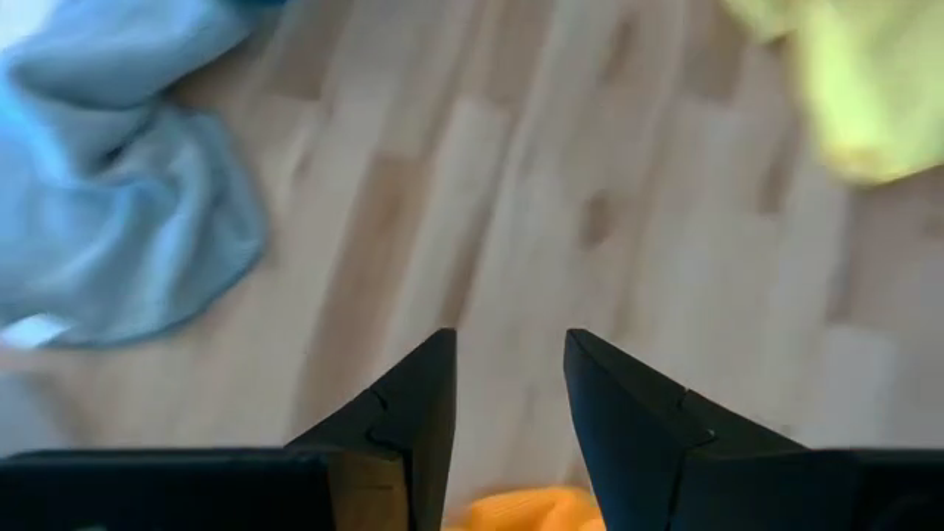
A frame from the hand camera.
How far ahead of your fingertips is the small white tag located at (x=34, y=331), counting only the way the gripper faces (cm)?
about 15.5 cm
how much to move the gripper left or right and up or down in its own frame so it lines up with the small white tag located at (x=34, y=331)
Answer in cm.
left by 27.3 cm / down by 7.5 cm
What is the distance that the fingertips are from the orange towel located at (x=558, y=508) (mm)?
about 205 mm
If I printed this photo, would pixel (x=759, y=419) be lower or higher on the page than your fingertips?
lower
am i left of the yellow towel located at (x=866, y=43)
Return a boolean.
true
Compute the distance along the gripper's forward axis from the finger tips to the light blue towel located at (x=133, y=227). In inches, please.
about 7.2 in
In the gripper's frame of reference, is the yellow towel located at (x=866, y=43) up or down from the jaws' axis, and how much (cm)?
up by 8.8 cm
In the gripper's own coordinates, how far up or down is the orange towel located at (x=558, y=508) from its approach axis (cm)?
down by 16.6 cm
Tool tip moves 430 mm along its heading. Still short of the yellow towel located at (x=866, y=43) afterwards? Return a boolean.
false
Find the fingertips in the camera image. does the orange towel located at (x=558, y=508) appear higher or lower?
lower
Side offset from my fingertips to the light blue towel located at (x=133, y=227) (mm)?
left by 219 mm
